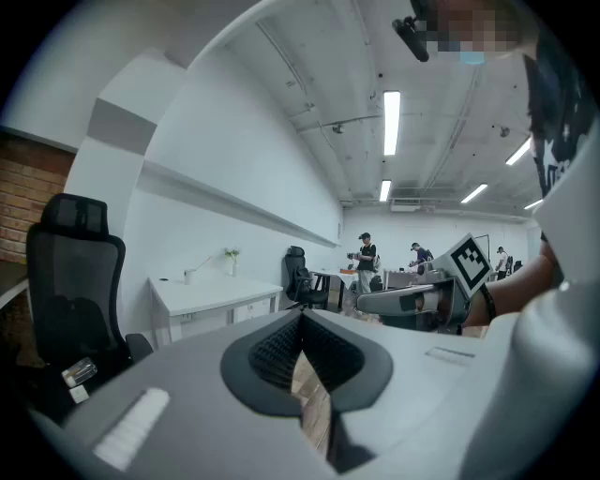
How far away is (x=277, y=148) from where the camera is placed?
66.30 inches

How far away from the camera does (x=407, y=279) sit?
3.667m

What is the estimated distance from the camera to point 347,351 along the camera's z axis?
61mm

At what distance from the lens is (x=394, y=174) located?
3.355 meters

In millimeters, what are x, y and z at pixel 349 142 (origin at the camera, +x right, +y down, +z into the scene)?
(1038, -2029, 2559)

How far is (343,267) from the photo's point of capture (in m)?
4.934

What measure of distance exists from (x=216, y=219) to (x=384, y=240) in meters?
5.083

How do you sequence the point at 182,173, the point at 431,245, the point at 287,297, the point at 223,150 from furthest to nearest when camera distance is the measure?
the point at 431,245 > the point at 287,297 > the point at 223,150 > the point at 182,173

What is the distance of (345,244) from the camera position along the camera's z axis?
5112mm

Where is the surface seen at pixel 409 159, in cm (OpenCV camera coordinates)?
(266.0, -193.2, 267.0)

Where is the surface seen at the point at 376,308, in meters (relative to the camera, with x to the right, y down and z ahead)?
(0.097, 0.089, 0.156)

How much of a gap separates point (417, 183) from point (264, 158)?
4529 mm

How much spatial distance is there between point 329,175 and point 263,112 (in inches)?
98.05

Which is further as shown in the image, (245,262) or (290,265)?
(290,265)

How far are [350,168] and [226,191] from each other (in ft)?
10.957

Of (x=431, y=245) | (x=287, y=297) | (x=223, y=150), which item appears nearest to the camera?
(x=223, y=150)

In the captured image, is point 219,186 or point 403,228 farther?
point 403,228

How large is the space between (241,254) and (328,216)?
8.876ft

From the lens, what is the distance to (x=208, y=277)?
1103 mm

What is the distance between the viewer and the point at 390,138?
5.554ft

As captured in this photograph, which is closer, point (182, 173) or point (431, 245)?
point (182, 173)

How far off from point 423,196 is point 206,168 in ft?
19.019

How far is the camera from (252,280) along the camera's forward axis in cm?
120.2
